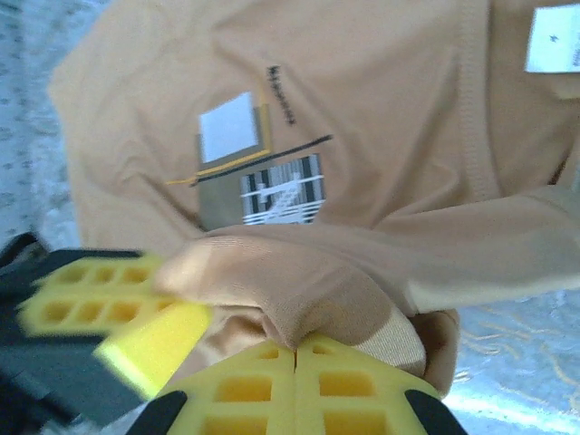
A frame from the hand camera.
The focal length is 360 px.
- What's the depth to the surface at (124, 148)?
(1) 693 millimetres
(2) 221 millimetres
(3) 391 millimetres
- (3) 391 millimetres
- Give me the direct distance from the surface at (124, 148) to the surface at (189, 145).
(1) 118 millimetres
(2) 55 millimetres
- (1) 118 millimetres
- What distance separates the surface at (130, 178) from the camera?
(1) 250 millimetres
(2) 161 millimetres
(3) 386 millimetres
(4) 598 millimetres
- (3) 386 millimetres
- Judging from the image, how far is the surface at (139, 385) from the surface at (106, 319)?
(1) 27 millimetres
(2) 41 millimetres
- (1) 27 millimetres
- Find the depth of the surface at (106, 319).
(1) 125 millimetres
(2) 431 millimetres
(3) 232 millimetres
- (1) 125 millimetres
- Is distance camera to the surface at (6, 308) smaller than 100 millimetres?
(1) No
(2) Yes
- (1) No
